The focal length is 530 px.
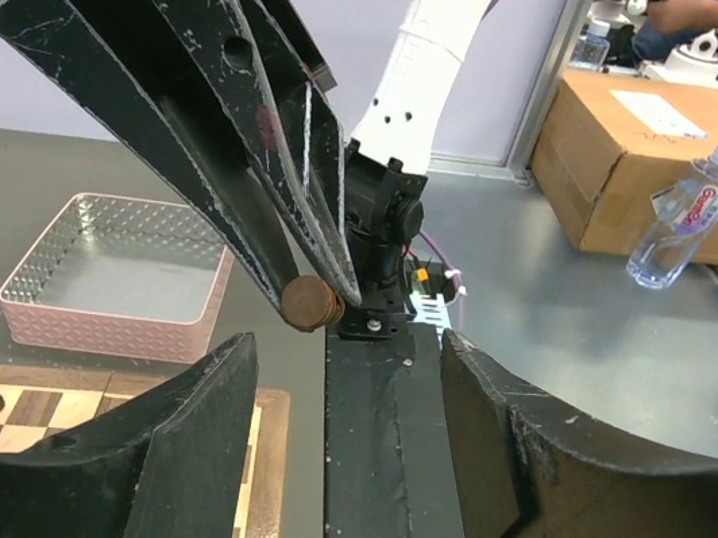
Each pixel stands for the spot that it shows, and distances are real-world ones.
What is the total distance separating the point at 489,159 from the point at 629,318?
1.171 ft

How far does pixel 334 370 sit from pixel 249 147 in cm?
35.8

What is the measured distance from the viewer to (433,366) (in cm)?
50.8

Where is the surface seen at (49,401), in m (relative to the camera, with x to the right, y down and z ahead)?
(-0.233, 0.100, 0.385)

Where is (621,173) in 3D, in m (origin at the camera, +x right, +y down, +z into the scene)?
(0.308, -0.113, 0.627)

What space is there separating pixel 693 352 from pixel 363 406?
1.277ft

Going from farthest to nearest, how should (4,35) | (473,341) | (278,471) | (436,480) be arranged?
(473,341), (436,480), (278,471), (4,35)

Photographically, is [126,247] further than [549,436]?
Yes

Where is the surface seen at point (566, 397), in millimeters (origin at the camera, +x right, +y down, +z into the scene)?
(199, 123, 508)

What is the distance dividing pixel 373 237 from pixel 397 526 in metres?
0.26

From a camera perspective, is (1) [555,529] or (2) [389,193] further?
(2) [389,193]

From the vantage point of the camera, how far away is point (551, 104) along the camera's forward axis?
800mm

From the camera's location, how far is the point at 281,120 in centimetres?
18.0

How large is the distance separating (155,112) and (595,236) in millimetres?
648

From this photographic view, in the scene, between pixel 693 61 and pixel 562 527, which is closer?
pixel 562 527

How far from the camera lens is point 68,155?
689 mm

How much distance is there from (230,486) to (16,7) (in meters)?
0.13

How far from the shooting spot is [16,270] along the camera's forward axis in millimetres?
448

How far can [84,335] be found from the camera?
43.9 centimetres

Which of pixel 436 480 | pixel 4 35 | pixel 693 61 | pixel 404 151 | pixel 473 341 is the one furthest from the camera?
pixel 693 61

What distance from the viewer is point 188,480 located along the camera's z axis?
8.5 centimetres

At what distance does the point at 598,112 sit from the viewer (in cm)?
69.2

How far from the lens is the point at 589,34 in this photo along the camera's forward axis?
949 millimetres
